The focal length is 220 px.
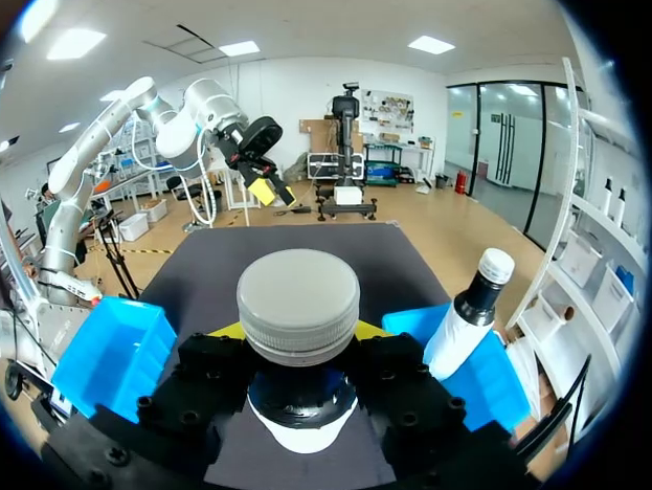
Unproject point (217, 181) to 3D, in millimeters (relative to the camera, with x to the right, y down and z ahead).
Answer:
(-1935, -1135, 3511)

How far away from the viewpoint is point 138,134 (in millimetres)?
2794

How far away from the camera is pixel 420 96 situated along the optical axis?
3.434 meters

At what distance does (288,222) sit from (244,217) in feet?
1.909

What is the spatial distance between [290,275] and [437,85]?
518.0cm

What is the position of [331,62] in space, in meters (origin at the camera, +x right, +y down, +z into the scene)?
(0.164, -3.328, 3.028)

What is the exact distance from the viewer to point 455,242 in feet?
6.985

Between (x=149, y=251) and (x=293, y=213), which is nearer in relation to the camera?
(x=149, y=251)

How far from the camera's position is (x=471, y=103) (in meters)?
2.834

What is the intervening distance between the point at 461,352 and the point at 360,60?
4576mm

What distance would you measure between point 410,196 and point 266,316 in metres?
3.629

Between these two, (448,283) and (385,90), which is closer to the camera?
(448,283)

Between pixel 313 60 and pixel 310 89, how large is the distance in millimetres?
627

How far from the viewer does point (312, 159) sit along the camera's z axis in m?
3.357

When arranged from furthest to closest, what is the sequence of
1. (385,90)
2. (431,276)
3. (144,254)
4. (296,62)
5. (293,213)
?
(385,90) → (296,62) → (293,213) → (144,254) → (431,276)

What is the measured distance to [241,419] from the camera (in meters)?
0.204

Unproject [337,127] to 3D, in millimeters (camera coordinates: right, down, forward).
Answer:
(152, -1373, 2331)

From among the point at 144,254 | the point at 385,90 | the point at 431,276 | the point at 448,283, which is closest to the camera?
the point at 431,276

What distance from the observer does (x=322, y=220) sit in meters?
2.487

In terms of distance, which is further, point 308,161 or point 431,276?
point 308,161

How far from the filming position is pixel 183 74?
2637mm

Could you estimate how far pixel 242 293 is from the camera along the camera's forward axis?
0.074m

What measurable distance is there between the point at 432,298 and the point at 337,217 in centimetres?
220.4
